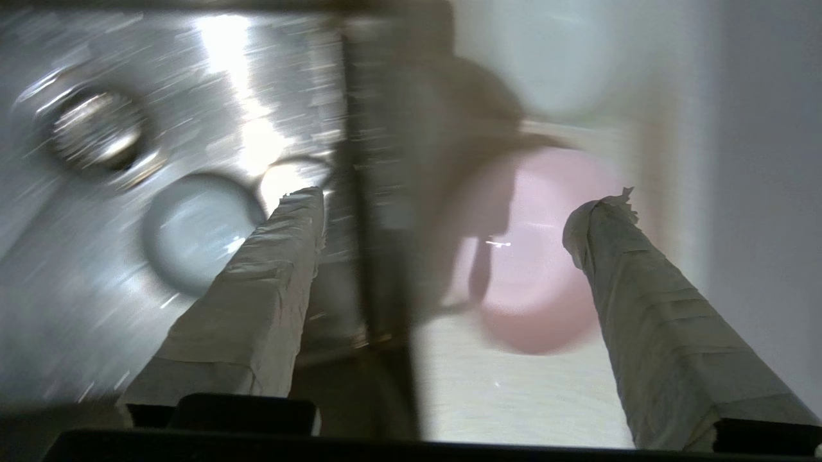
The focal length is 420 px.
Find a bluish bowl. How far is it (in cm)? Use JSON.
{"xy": [193, 231], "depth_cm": 42.6}
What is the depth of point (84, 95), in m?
0.391
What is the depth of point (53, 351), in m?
0.414
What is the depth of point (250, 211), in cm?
43.4
